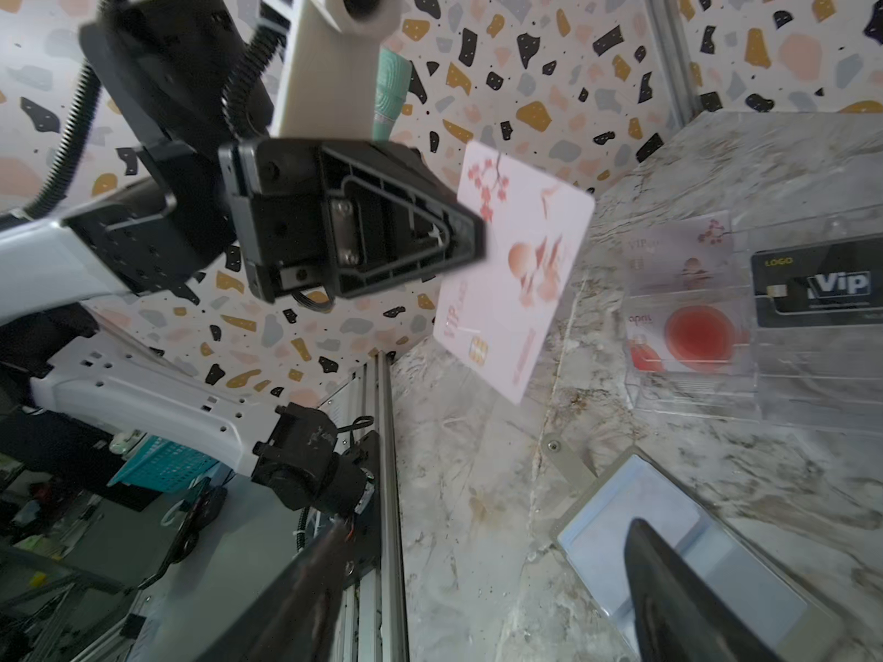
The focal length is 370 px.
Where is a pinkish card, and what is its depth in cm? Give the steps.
Location: (527, 270)
Edge pixels: (462, 363), (534, 168)
Span in pixels = √((534 − 462)² + (363 − 168)²) = 208 px
True span ≈ 8.3 cm
Distance = focal length × true span / span in pixels = 370 × 8.3 / 208 = 14.8 cm
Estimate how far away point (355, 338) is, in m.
0.731
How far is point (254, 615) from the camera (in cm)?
6.5
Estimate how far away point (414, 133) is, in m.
0.608
